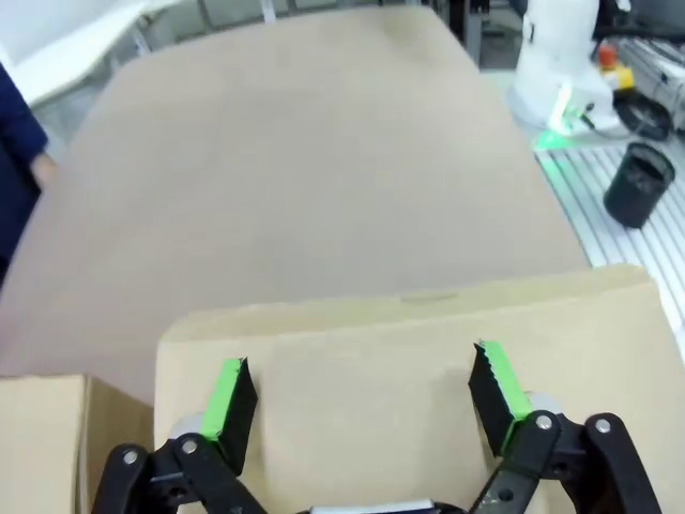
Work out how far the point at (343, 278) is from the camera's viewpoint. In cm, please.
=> Depth: 28.9 cm.
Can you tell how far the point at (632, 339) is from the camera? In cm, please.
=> The point at (632, 339) sits about 15.0 cm away.
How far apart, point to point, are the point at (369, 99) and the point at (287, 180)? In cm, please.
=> Roughly 15.5 cm.
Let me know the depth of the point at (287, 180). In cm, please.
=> It's roughly 35.5 cm from the lens.
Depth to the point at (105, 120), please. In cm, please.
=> It's about 48.5 cm away.
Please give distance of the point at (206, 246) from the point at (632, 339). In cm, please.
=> It comes to 31.4 cm.
